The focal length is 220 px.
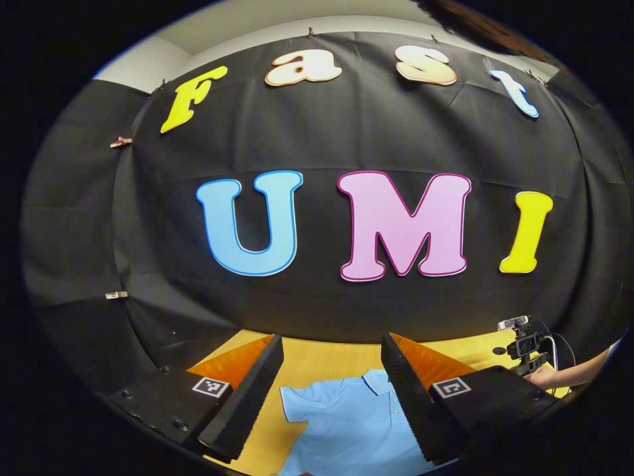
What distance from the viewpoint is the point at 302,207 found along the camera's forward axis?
21.18 inches

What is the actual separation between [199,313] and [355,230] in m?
0.686

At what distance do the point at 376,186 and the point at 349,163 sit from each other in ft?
0.308

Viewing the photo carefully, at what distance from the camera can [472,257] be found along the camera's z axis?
0.481 m

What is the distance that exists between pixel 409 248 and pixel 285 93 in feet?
2.026

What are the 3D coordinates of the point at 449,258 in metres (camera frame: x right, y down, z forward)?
(0.355, 0.063, 0.494)

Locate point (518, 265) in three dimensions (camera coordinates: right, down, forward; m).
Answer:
(0.641, 0.097, 0.444)

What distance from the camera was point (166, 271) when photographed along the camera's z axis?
677mm

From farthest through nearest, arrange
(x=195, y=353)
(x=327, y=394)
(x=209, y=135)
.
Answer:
(x=195, y=353) → (x=209, y=135) → (x=327, y=394)

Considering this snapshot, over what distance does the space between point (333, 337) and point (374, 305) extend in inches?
8.63

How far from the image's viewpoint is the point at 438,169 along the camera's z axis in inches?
17.84

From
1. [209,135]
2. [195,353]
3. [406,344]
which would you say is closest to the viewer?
[406,344]

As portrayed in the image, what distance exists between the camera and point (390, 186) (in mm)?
484

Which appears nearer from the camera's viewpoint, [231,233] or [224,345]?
[231,233]

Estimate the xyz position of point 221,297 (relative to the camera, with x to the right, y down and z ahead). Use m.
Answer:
(-0.337, 0.228, 0.666)

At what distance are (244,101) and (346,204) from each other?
50.1cm

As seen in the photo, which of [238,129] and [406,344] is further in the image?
[238,129]

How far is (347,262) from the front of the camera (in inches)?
21.65

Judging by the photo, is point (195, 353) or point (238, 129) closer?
point (238, 129)

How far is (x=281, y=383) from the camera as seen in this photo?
46.4 centimetres

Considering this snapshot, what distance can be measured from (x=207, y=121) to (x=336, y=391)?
38.91 inches

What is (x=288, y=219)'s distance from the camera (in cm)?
54.6

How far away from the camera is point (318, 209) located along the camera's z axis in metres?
0.532
